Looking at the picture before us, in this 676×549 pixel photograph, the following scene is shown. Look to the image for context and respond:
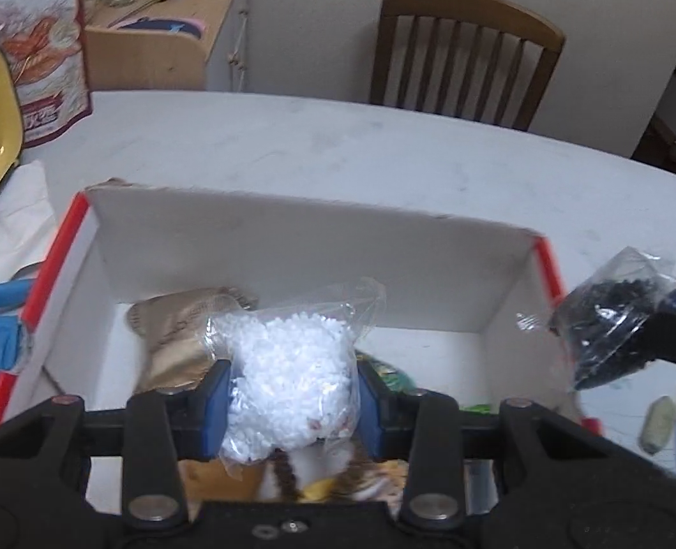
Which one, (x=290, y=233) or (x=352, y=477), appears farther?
(x=290, y=233)

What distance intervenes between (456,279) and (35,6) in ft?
1.422

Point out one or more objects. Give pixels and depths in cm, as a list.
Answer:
- brown pouch (177, 328): 26.5 cm
- snack pouch (12, 22): 31.7 cm
- wooden chair (465, 55): 103.5 cm
- white table (370, 143): 48.6 cm
- open cardboard box (306, 245): 28.0 cm

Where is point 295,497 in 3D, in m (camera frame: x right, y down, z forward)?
(-0.019, 0.110, 0.217)

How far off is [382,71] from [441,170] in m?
0.638

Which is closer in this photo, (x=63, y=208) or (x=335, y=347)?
(x=335, y=347)

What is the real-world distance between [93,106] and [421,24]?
2.560 ft

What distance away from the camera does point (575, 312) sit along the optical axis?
15.3 centimetres

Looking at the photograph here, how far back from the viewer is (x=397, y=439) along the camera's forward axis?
10.4cm

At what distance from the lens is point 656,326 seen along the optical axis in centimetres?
13.1

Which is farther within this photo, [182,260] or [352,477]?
[182,260]

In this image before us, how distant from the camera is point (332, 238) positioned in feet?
0.907

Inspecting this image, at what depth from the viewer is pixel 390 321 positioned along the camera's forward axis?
335 mm

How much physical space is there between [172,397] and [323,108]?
468mm

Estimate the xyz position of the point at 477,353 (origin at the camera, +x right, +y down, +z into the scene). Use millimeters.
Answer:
(103, 58, 338)

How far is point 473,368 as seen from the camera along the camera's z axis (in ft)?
1.084

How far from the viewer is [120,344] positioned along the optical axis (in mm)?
298

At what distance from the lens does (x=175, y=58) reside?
491mm
